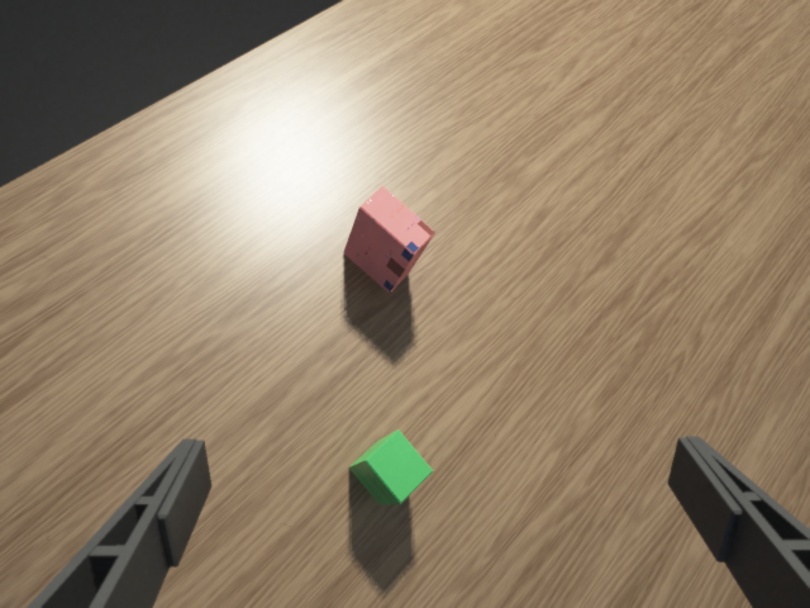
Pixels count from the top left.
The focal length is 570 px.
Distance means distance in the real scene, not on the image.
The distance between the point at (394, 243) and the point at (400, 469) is 12.9 cm.
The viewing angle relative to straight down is 24 degrees.
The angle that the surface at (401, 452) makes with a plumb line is 90 degrees.
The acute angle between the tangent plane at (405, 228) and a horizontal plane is 0 degrees.
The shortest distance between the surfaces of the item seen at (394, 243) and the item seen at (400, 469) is 9.9 cm.
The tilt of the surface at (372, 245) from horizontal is 90 degrees.
